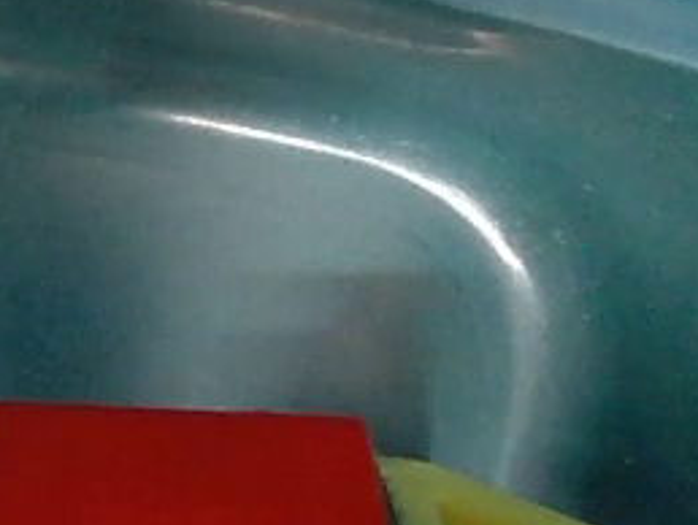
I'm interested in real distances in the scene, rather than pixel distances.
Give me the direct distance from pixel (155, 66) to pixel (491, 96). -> Around 0.04 metres
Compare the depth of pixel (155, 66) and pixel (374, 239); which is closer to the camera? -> Pixel (155, 66)
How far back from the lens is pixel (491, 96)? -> Around 0.11 metres
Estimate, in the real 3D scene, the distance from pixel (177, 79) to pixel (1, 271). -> Around 0.03 metres
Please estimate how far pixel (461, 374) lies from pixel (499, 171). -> Around 0.03 metres
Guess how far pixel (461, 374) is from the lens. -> Around 0.15 metres
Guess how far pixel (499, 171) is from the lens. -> Around 0.14 metres
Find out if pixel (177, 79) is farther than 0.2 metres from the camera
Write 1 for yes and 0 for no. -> 0
